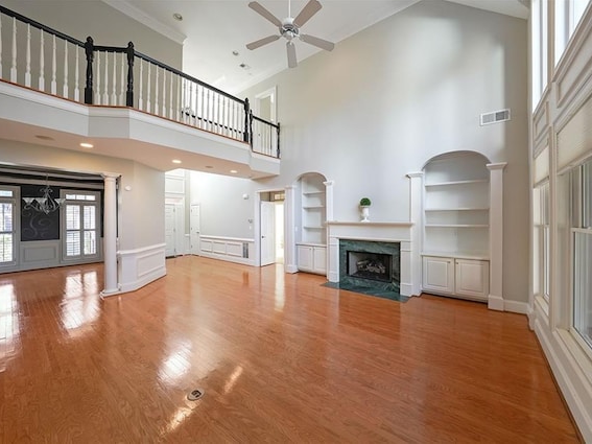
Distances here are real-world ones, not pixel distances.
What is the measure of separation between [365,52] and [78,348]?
689 cm

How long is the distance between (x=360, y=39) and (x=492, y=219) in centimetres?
462

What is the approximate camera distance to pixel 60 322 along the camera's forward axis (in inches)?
147

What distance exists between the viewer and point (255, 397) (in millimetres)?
2080

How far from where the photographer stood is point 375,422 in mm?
1775

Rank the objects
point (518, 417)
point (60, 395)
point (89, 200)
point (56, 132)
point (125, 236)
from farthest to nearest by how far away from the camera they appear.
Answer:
point (89, 200)
point (125, 236)
point (56, 132)
point (60, 395)
point (518, 417)

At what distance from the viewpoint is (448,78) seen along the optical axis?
426 centimetres

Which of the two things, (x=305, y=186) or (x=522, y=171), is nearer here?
(x=522, y=171)

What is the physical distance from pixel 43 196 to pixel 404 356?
9.86 m

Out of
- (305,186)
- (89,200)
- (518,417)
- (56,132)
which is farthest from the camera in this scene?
(89,200)

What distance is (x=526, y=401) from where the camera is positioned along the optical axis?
1912mm

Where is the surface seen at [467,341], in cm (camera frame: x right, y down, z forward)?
(206, 142, 290)

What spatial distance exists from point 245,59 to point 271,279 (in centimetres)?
591

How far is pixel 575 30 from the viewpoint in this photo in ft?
5.57

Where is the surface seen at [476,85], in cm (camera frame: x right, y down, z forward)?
(300, -226, 398)

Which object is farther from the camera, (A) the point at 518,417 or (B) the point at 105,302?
(B) the point at 105,302

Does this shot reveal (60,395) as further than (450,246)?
No

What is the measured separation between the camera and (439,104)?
436cm

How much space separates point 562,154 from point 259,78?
7.51 m

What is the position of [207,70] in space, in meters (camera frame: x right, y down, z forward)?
(-2.58, -4.48, 7.56)

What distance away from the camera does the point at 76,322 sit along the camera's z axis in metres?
3.72

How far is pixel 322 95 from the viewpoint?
6123 mm

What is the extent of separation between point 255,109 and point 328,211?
14.3ft
